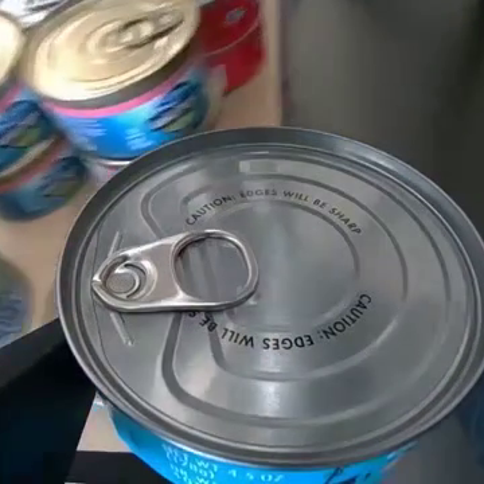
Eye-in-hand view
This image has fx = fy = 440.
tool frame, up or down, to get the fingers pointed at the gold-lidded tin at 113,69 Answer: up
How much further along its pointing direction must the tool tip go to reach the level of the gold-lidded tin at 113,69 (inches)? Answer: 4.3 in
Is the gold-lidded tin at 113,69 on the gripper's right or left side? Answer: left
